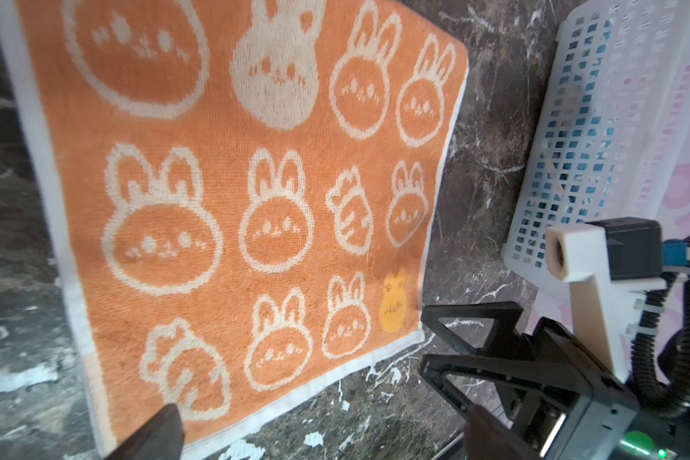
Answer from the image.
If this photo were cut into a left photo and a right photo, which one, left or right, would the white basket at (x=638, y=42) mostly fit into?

Right.

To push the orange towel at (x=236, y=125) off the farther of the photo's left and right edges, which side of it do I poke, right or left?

Left.

